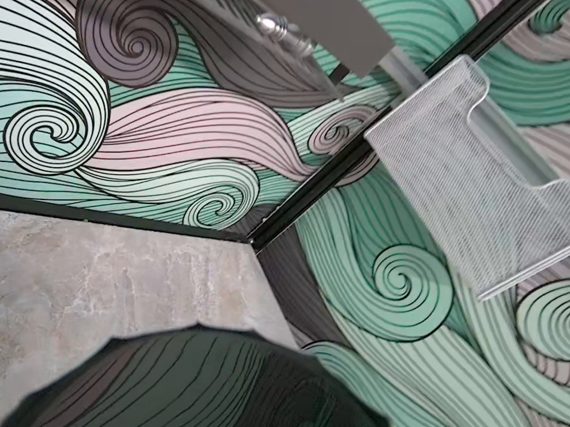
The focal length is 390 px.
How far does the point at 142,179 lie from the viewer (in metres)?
0.562

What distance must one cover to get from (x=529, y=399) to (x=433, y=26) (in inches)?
19.27

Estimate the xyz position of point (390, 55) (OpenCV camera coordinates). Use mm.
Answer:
(131, -196, 572)

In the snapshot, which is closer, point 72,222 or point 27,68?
point 27,68

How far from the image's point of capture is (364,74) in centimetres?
36.9

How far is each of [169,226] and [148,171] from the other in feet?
0.431

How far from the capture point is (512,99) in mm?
647

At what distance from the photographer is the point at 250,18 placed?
267 mm

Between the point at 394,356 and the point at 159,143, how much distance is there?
49.5 cm

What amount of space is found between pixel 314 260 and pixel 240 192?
190mm

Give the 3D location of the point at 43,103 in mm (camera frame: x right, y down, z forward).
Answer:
(-273, -118, 396)

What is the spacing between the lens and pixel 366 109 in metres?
0.708

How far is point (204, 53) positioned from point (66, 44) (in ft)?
0.520

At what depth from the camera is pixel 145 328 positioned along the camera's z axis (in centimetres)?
47.4

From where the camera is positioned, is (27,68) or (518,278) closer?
(27,68)

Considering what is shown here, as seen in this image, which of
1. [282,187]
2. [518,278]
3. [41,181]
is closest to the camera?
[41,181]

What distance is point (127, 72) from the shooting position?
1.402 feet

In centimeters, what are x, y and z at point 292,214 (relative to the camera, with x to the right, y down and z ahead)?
(0.7, 0.3, 79.6)

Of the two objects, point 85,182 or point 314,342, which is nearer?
point 85,182

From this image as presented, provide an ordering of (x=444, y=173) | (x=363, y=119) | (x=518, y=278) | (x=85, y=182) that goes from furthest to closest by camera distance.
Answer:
(x=363, y=119) → (x=444, y=173) → (x=518, y=278) → (x=85, y=182)

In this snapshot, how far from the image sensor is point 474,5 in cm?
62.1

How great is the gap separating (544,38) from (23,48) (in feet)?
2.192

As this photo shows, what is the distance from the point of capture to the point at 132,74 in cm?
43.1
